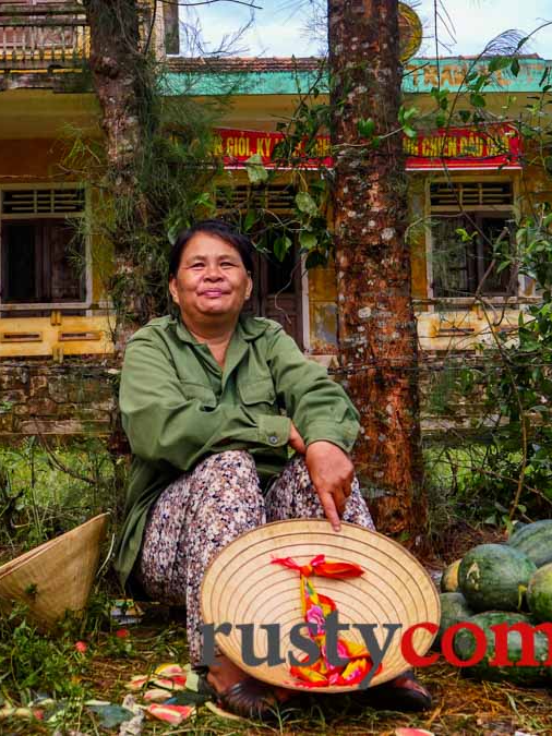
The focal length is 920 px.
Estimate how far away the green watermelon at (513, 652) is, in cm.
252.3
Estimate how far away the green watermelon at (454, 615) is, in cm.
276.0
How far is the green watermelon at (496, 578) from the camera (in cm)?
267.6
